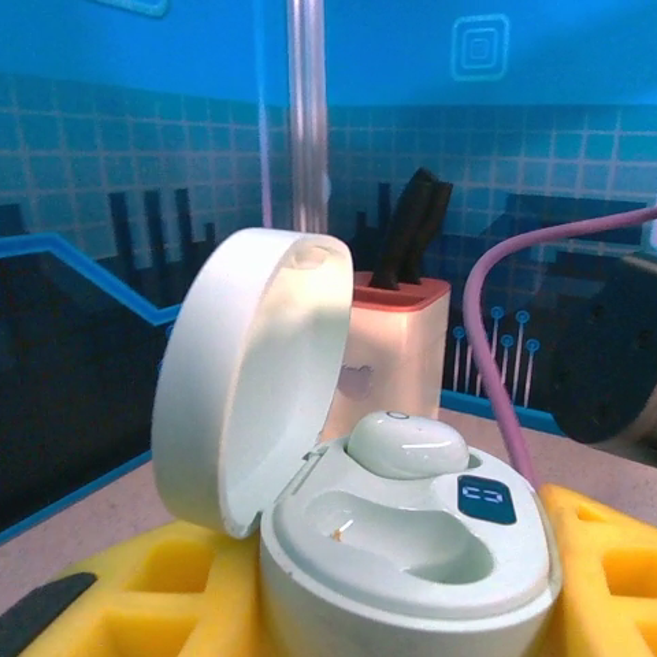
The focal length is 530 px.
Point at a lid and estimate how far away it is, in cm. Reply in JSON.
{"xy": [262, 404], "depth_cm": 8.1}
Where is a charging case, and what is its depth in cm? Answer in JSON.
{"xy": [381, 567], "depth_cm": 5.7}
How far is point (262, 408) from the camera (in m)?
0.081
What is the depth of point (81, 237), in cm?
53.7
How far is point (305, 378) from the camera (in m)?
0.098
